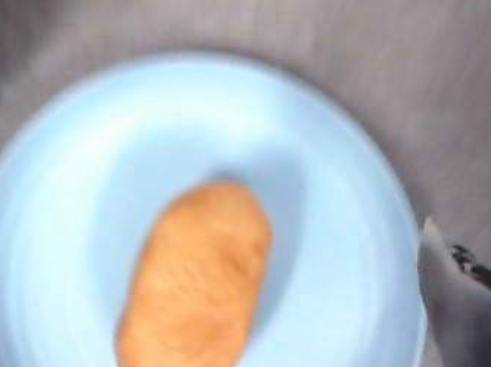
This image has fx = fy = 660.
- For alignment with the light-blue plate at pixel (50, 235), what lateral step should the arm take (cm)?
- Left: 6.5cm.
- Would the light-blue plate at pixel (50, 235) remain out ahead of the end effector after it moves 30cm forward? Write 1 for yes and 0 for no.
- 0
